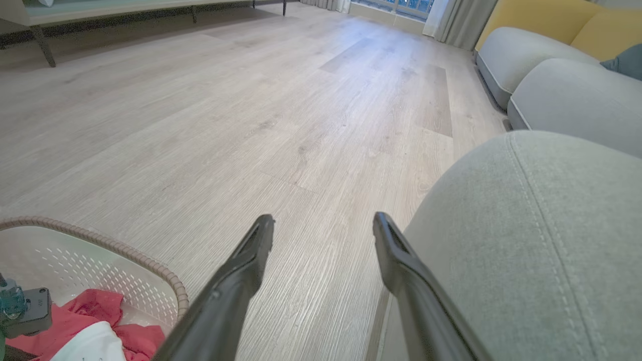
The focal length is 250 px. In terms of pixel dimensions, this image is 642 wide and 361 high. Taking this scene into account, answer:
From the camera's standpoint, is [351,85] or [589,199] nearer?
[589,199]

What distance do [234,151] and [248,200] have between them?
0.192 m

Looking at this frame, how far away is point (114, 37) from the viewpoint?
120.9 centimetres

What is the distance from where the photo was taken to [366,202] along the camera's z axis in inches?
25.49

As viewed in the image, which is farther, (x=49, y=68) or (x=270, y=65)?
(x=270, y=65)

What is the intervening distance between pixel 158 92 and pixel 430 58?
1993mm

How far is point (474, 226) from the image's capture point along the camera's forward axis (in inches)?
8.16

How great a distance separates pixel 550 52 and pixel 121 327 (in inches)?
70.78

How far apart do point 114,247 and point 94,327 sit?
0.321 ft

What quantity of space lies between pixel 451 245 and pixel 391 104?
106.2 cm

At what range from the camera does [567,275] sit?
0.432 feet

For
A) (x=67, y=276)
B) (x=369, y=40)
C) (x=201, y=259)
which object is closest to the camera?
(x=67, y=276)

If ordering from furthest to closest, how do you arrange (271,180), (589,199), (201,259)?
(271,180) → (201,259) → (589,199)

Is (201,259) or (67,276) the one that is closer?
(67,276)

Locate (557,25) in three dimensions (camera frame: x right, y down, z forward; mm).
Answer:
(1838, -1209, 1845)

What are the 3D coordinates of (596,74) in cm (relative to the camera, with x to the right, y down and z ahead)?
(97.8, -37.9, 83.6)

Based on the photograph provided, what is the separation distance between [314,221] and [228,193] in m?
0.211

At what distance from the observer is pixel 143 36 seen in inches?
50.56

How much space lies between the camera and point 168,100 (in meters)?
0.843

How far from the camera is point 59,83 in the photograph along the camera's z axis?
0.812m

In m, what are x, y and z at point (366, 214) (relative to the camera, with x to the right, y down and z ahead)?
(0.114, 0.083, 0.615)

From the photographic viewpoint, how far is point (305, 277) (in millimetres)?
467

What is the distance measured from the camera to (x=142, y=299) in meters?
0.320
